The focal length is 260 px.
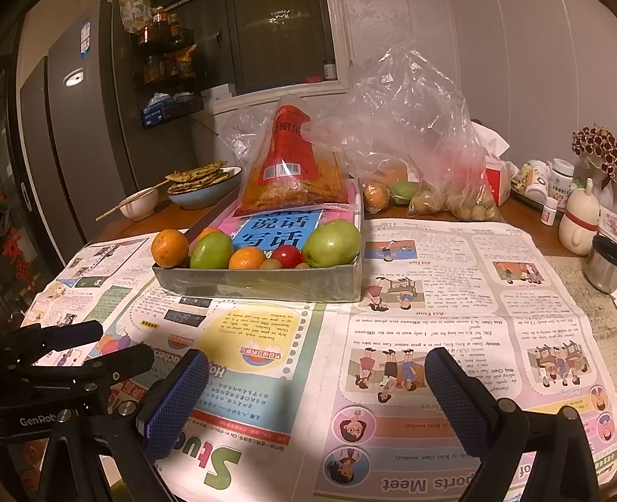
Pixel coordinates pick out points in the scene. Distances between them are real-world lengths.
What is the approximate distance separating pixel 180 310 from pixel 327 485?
218 millimetres

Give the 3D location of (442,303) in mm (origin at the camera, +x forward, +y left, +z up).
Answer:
(211, -121, -46)

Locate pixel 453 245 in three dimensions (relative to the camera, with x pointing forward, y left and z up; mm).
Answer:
(291, -180, 9)

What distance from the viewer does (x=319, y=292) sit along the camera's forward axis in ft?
0.75

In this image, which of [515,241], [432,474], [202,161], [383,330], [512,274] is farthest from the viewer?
[202,161]

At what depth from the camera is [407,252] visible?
0.29 meters

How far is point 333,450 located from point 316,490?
2.8 centimetres

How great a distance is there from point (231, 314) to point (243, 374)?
0.07 m

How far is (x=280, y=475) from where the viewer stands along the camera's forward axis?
0.359 feet

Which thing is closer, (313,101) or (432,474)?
(432,474)

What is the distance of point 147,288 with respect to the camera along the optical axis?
29.1 cm

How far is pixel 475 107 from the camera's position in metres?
0.97

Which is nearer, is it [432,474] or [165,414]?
[165,414]

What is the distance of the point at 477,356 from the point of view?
6.15 inches

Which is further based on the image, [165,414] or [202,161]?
[202,161]

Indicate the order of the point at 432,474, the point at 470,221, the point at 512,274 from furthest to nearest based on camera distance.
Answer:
the point at 470,221, the point at 512,274, the point at 432,474

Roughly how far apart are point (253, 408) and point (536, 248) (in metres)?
0.39

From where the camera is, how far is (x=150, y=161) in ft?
3.23

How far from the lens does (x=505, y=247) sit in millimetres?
272

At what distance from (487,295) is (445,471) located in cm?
17.1

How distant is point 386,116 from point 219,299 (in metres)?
0.32

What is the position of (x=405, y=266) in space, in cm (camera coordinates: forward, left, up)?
(26.6, -10.3, -1.6)

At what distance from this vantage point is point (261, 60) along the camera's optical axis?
1.18 meters
